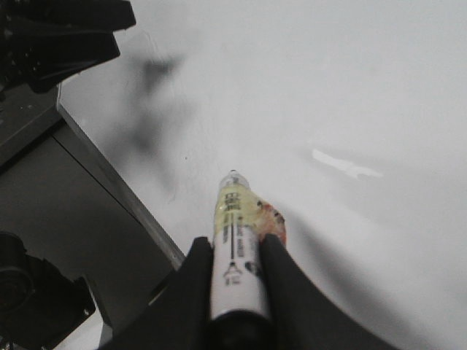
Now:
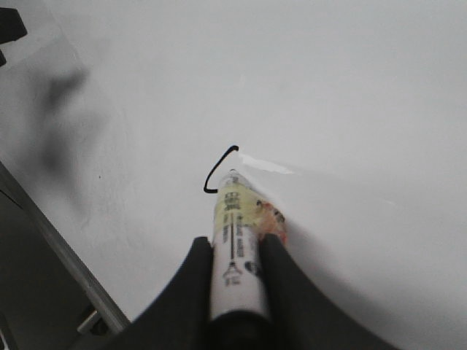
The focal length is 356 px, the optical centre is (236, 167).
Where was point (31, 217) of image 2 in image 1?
[123, 193]
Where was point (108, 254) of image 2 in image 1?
[192, 228]
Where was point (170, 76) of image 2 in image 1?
[259, 61]
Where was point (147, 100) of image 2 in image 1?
[235, 85]
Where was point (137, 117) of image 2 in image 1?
[225, 101]
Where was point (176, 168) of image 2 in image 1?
[261, 150]
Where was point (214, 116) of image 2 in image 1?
[302, 99]
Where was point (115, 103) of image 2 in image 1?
[204, 89]
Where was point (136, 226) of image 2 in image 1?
hidden
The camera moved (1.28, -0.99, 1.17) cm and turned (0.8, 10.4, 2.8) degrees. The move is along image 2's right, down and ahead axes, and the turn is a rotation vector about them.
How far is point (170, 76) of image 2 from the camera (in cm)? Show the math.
In image 1: (259, 61)
Lens distortion: small
Without the rotation = (259, 61) rotated by (-0.8, -10.4, -2.8) degrees = (189, 66)
Parallax in x = 189 - 170 = 19 px
Pixels from centre = 189 - 236 = -47 px
Depth = (focal length · move right - pixels from centre · move ahead) / parallax = (356 · 1.28 - (-47) · 1.17) / 19 = (455.68 - (-54.99)) / 19 = 510.67 / 19 = 26.9 cm
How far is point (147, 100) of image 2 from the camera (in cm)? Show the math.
In image 1: (235, 85)
Lens distortion: small
Without the rotation = (235, 85) rotated by (-0.8, -10.4, -2.8) degrees = (166, 91)
Parallax in x = 166 - 147 = 19 px
Pixels from centre = 166 - 236 = -70 px
Depth = (focal length · move right - pixels from centre · move ahead) / parallax = (356 · 1.28 - (-70) · 1.17) / 19 = (455.68 - (-81.9)) / 19 = 537.58 / 19 = 28.3 cm
